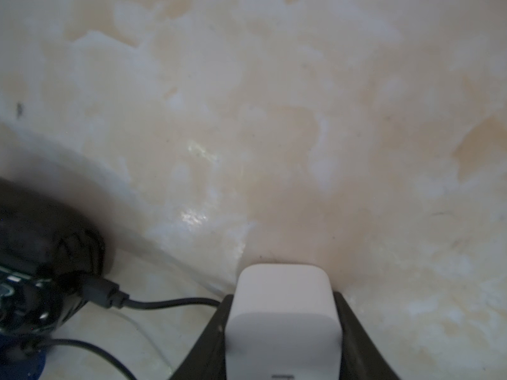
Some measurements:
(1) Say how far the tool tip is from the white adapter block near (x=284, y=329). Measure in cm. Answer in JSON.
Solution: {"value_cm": 2.8}
